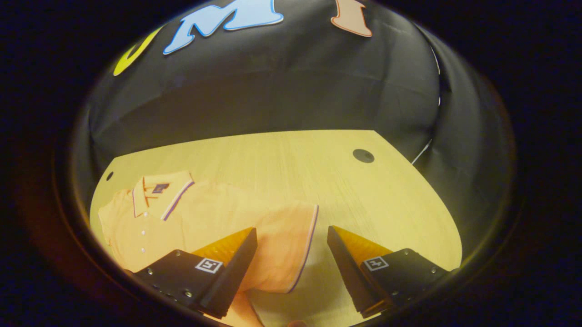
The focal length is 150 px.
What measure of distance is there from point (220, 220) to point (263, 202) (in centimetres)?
6.9

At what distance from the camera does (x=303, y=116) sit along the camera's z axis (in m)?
0.36

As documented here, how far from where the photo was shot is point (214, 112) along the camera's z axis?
0.31 m

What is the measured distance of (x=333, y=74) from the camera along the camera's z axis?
0.28m

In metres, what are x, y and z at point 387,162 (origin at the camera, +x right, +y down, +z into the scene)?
(0.212, -0.012, 0.273)

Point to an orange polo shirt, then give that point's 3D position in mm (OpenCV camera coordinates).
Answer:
(204, 218), at (-123, 81, 166)

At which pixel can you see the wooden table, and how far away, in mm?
[318, 168], 259 mm

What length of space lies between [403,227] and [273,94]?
40.6 cm

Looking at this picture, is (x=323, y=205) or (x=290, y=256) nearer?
(x=290, y=256)

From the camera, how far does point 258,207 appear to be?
0.20m

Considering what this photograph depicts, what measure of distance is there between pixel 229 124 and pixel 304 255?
363 mm

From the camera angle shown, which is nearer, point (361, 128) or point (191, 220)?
point (191, 220)

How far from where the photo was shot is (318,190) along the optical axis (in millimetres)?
221

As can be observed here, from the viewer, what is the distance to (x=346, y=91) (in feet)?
1.04

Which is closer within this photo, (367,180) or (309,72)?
(367,180)

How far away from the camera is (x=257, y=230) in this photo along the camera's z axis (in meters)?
0.17

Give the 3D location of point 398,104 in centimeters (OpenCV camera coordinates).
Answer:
(34.7, -23.3, 33.4)

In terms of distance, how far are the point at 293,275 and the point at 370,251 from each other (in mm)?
96

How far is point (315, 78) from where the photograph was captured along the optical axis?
287mm
